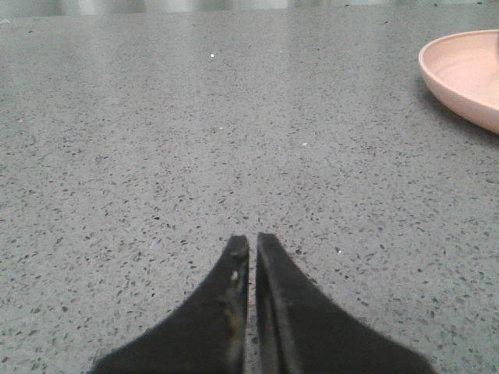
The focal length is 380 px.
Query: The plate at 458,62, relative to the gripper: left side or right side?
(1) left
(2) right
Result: (2)
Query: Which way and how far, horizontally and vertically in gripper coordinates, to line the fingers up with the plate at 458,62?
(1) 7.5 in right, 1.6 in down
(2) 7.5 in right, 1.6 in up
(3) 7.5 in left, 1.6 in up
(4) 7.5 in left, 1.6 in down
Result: (2)
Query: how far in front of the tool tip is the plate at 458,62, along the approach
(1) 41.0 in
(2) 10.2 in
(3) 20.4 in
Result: (2)
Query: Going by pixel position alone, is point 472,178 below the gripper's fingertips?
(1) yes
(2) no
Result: (2)
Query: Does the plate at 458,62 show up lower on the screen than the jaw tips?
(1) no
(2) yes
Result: (1)
